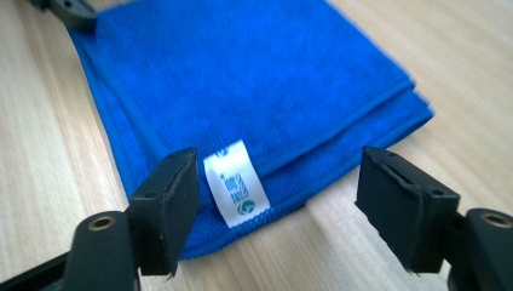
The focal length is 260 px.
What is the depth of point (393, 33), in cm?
19.1
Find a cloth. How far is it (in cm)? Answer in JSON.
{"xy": [242, 91], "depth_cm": 14.2}
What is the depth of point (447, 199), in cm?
6.2
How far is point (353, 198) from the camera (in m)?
0.13
